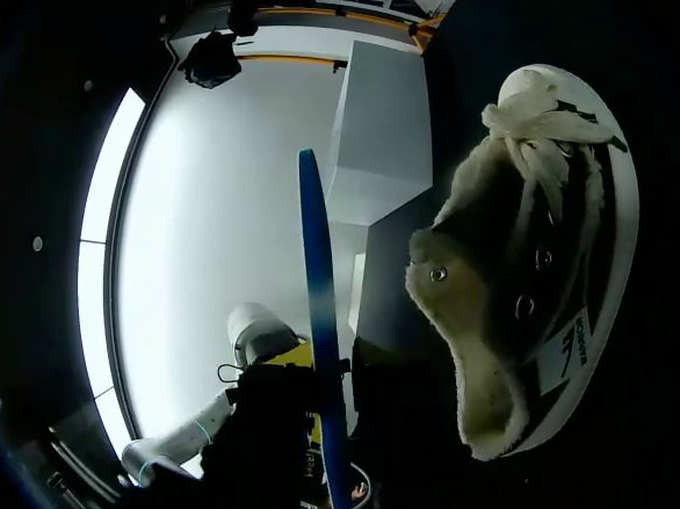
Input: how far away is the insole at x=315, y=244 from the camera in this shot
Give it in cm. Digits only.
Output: 8.8
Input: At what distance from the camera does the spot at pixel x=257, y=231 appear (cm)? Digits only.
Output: 152.5
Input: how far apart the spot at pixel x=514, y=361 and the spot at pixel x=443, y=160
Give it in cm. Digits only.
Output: 29.5
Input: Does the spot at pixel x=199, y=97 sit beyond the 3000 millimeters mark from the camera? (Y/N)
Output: N
